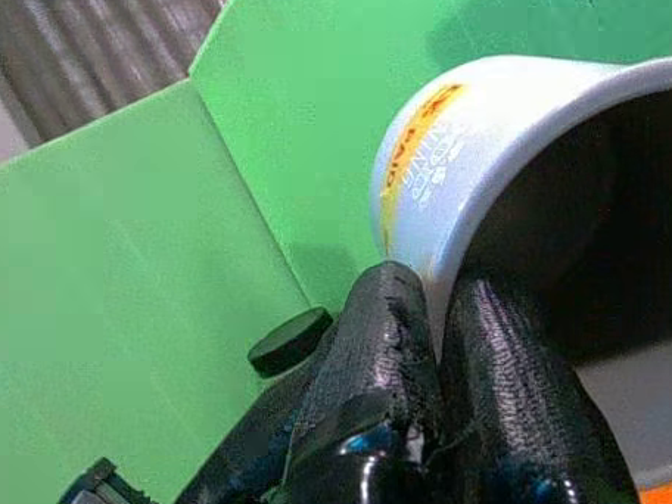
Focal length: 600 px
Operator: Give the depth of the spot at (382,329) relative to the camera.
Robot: 2.7in
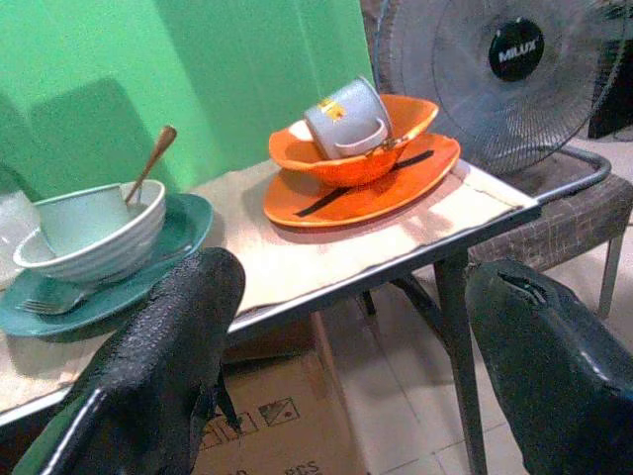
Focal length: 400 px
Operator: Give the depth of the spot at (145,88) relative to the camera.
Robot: 21.5in
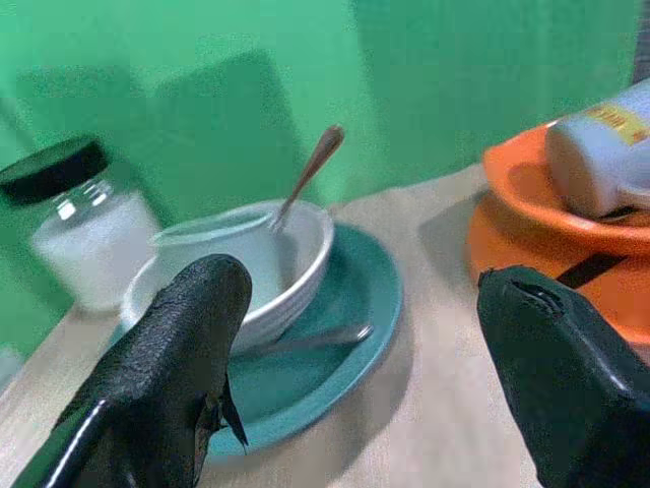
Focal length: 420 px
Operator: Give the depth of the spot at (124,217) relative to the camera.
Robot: 16.1in
